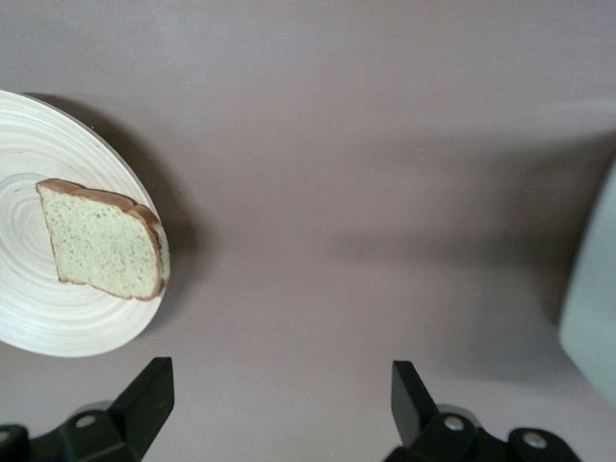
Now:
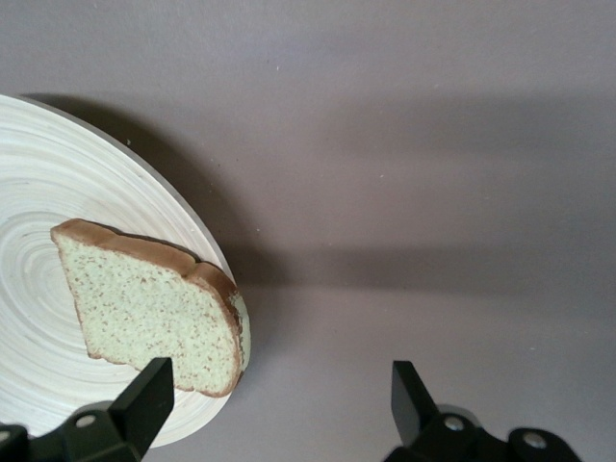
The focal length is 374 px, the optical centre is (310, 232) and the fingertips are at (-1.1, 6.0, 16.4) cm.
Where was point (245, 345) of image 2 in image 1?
[164, 259]
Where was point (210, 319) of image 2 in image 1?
[140, 239]
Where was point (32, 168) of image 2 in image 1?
[25, 142]
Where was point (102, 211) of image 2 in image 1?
[72, 172]
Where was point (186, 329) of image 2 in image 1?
[125, 249]
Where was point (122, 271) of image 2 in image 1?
[84, 211]
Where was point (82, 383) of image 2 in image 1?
[53, 306]
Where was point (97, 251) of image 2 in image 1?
[68, 197]
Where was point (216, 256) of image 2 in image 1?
[145, 200]
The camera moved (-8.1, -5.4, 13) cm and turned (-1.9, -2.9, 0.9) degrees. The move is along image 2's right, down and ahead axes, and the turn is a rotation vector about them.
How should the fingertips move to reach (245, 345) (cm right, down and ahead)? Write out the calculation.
In image 1: (164, 259)
Lens distortion: small
Without the rotation = (164, 259) rotated by (1.9, 2.9, -0.9) degrees = (186, 248)
Shift in y = 248 - 345 = -97 px
Pixels from centre = 248 - 232 = 16 px
Depth = (focal length * move down - pixels from centre * move ahead) / shift = (374 * (-5.4) - 16 * 13) / (-97) = (-2019.6 - 208) / (-97) = -2227.6 / (-97) = 23.0 cm
Right of the camera = (x - centre x) * depth / focal length = (245 - 310) * 23.0 / 374 = -4.0 cm
Down from the camera = (y - centre y) * depth / focal length = (345 - 232) * 23.0 / 374 = 6.9 cm
Offset = (right, down, depth) - fingertips = (-4.0, 6.9, 23.0) - (-1.1, 6.0, 16.4) = (-2.9, 0.9, 6.6) cm
Between the fingers? no
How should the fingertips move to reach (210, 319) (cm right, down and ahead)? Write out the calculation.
In image 1: (140, 239)
Lens distortion: small
Without the rotation = (140, 239) rotated by (1.9, 2.9, -0.9) degrees = (162, 229)
Shift in y = 229 - 319 = -90 px
Pixels from centre = 229 - 232 = -3 px
Depth = (focal length * move down - pixels from centre * move ahead) / shift = (374 * (-5.4) - (-3) * 13) / (-90) = (-2019.6 - (-39)) / (-90) = -1980.6 / (-90) = 22.0 cm
Right of the camera = (x - centre x) * depth / focal length = (210 - 310) * 22.0 / 374 = -5.9 cm
Down from the camera = (y - centre y) * depth / focal length = (319 - 232) * 22.0 / 374 = 5.1 cm
Offset = (right, down, depth) - fingertips = (-5.9, 5.1, 22.0) - (-1.1, 6.0, 16.4) = (-4.8, -0.9, 5.6) cm
Between the fingers? no
